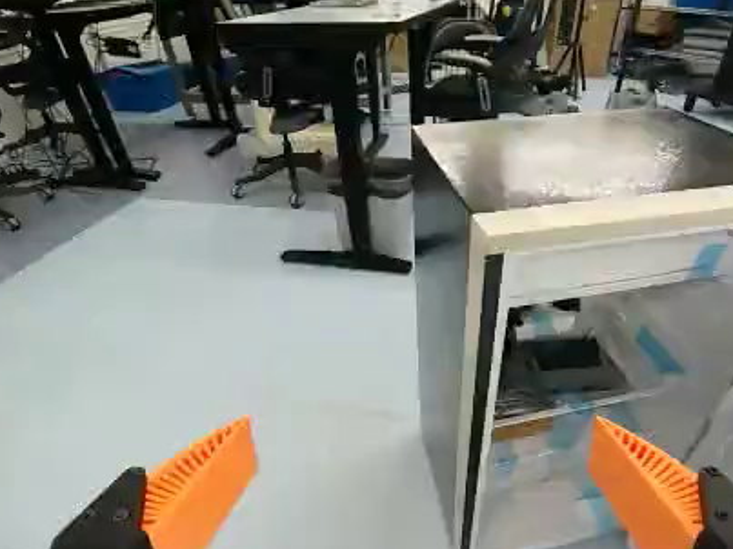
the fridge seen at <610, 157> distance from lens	55 centimetres
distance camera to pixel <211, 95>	390 centimetres
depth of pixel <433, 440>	92 centimetres
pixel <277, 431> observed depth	119 centimetres
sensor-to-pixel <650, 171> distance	51 centimetres
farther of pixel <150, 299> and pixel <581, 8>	pixel <581, 8>
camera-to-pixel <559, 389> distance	70 centimetres
